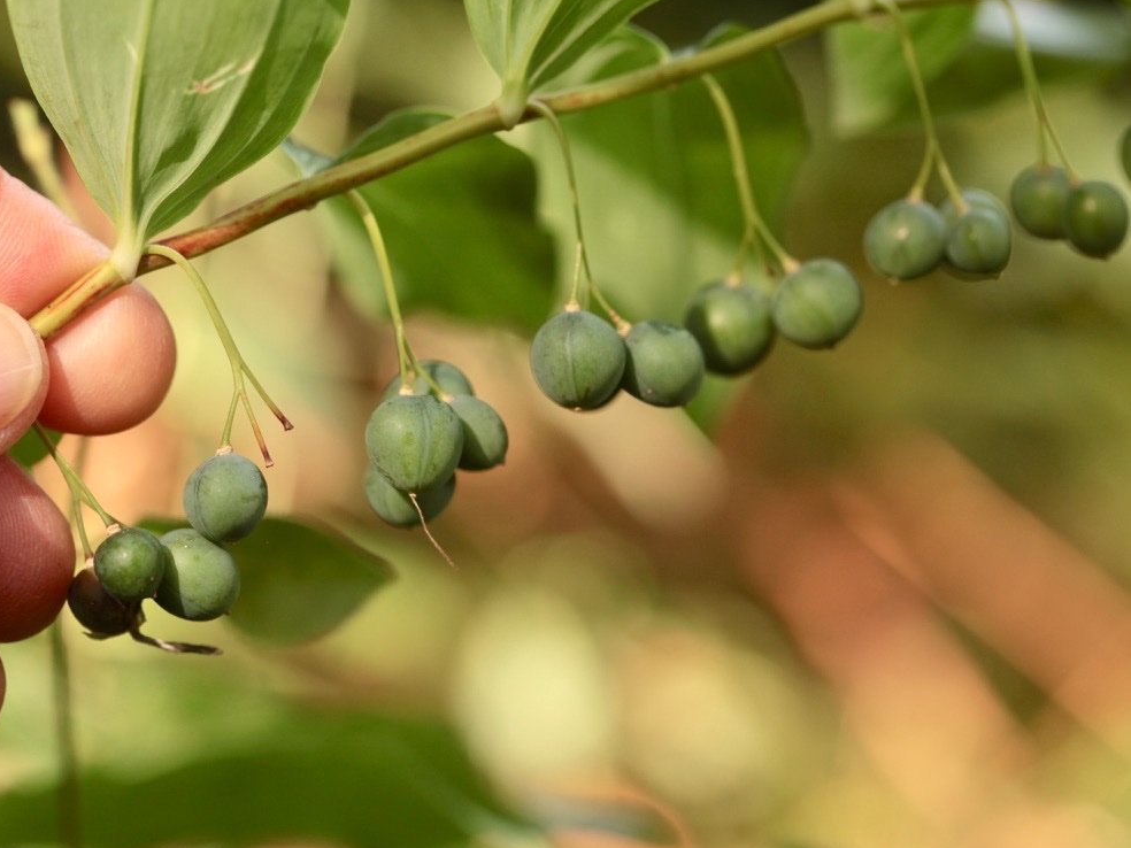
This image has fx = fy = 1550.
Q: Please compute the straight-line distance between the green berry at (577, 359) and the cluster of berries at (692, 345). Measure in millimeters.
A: 15 millimeters
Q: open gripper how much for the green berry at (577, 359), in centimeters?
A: 1.0 centimeters
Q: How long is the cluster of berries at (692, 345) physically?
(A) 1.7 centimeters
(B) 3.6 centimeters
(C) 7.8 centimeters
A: B
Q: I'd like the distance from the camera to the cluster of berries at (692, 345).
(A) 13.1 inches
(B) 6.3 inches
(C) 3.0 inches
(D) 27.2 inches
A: B
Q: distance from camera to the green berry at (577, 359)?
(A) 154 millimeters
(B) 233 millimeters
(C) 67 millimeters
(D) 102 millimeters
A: A
